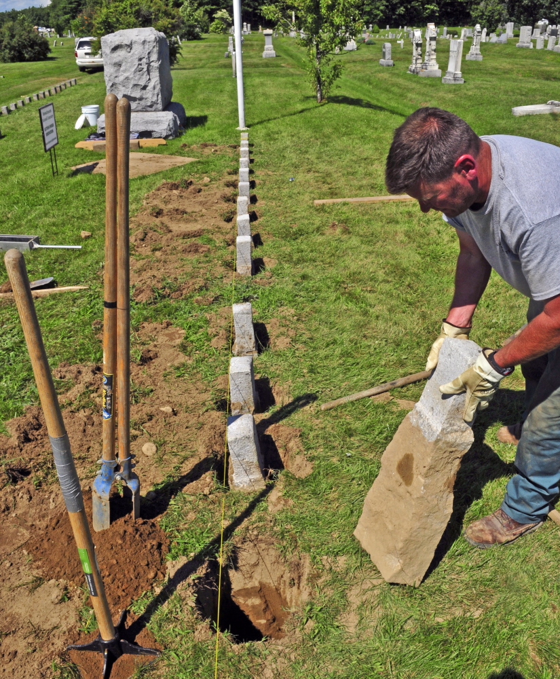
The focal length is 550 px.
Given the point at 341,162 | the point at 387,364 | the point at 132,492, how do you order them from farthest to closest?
the point at 341,162 → the point at 387,364 → the point at 132,492

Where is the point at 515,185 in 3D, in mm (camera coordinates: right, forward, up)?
(1099, 2576, 718)

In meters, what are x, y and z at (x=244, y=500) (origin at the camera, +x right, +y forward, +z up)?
(-0.24, 3.69, -1.08)

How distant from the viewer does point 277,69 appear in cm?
2375

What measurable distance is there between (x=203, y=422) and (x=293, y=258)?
329 cm

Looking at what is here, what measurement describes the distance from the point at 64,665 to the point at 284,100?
1719cm

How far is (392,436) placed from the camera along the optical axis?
4168 millimetres

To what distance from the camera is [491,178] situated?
2633 millimetres

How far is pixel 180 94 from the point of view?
18.5m

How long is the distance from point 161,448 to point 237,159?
867 cm

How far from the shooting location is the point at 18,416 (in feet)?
14.7

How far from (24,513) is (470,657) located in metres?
2.79

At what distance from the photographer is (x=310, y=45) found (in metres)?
14.9

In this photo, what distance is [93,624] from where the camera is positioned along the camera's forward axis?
2941 millimetres

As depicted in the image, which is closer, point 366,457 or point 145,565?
point 145,565

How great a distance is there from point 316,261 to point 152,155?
654 cm

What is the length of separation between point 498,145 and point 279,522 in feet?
8.20

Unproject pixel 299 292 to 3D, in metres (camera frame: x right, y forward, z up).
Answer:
(0.22, 6.24, 0.53)

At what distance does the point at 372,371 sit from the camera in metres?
4.89

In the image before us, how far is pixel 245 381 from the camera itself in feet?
13.5

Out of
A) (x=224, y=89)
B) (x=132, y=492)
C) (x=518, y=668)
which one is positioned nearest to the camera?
(x=518, y=668)

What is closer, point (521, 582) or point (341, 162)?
point (521, 582)

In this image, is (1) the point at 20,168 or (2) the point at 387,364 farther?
(1) the point at 20,168
